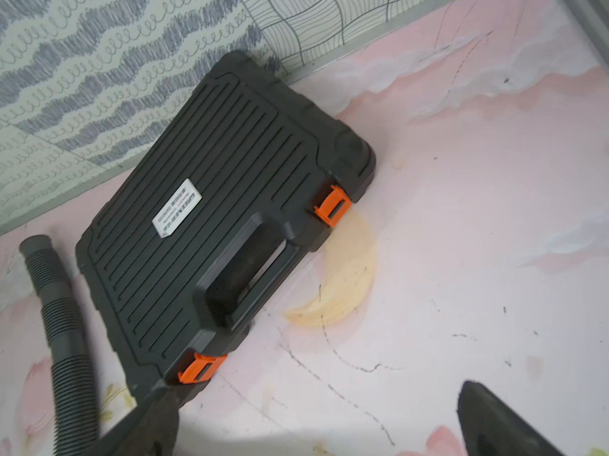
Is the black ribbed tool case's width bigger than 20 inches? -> no
